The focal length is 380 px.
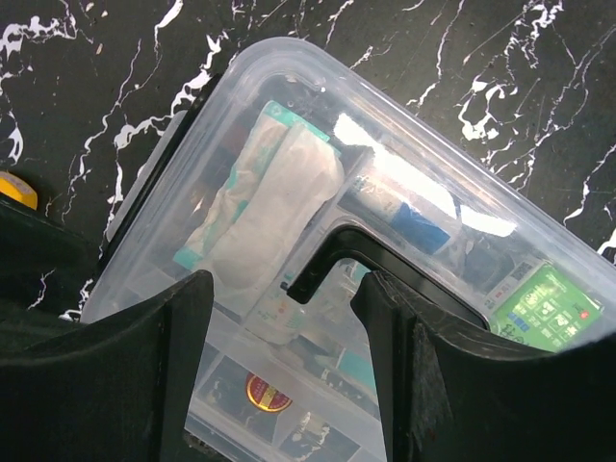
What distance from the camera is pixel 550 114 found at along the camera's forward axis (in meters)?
0.256

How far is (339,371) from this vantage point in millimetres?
169

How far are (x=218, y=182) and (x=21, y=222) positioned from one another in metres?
0.074

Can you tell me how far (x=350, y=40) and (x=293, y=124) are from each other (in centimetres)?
14.8

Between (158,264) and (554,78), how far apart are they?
274mm

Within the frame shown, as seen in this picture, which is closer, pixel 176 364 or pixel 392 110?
pixel 176 364

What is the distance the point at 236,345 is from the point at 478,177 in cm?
12.7

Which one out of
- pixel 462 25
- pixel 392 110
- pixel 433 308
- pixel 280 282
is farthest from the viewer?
pixel 462 25

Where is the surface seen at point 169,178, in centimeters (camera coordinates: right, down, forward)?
(-5.7, -2.3, 15.4)

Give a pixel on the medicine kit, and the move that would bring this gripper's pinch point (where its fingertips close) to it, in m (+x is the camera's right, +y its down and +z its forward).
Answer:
(319, 202), offset (0.012, -0.030, 0.002)

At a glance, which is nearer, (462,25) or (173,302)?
(173,302)

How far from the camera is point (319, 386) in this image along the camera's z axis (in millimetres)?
176

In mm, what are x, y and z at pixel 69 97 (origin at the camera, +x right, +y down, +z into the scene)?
(-178, -102, 279)

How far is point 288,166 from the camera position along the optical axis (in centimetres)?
15.1

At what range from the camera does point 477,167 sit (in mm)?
143

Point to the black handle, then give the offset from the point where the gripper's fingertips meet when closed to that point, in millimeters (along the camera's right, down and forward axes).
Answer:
(321, 256), offset (13, -8, 0)

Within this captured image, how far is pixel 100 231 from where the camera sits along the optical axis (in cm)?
29.7

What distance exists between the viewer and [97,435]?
0.067 metres

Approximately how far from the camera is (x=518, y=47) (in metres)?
0.250
